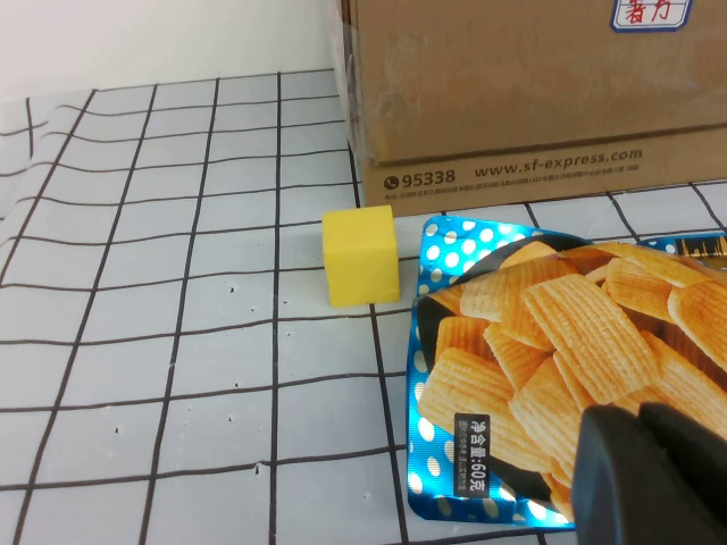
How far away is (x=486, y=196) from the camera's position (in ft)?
1.297

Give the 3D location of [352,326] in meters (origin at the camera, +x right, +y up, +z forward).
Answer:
(-0.003, -0.019, 0.335)

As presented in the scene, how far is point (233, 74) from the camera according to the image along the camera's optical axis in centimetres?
55.9

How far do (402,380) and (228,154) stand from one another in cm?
23.4

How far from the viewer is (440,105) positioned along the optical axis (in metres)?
0.349

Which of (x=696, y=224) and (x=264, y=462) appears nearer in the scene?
(x=264, y=462)

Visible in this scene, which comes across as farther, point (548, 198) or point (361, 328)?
point (548, 198)

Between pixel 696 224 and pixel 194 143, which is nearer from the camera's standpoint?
pixel 696 224

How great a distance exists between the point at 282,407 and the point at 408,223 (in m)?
0.144

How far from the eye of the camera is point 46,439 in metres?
0.295

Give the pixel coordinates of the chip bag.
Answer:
(545,342)

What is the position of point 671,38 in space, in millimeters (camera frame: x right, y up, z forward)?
(151, 121, 337)

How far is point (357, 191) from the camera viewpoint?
426 millimetres

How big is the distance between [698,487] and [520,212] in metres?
0.323

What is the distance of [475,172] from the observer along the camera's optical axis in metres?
0.381

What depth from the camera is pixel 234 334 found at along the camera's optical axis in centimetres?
33.6

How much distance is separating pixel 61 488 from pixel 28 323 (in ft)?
0.354

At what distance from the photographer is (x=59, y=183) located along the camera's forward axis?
1.476ft
